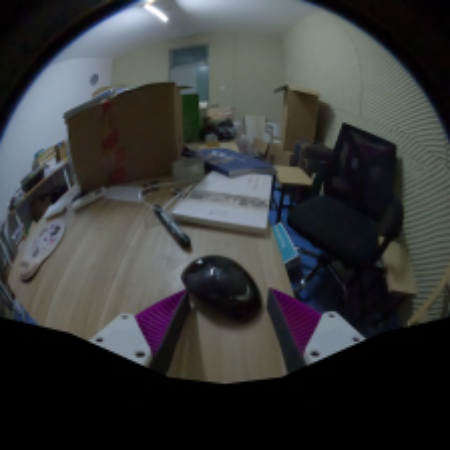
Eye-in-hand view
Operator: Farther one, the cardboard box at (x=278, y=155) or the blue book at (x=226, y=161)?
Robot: the cardboard box
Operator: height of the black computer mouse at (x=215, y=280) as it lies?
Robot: 1.3 inches
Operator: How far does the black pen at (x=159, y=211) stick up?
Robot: 0.7 inches
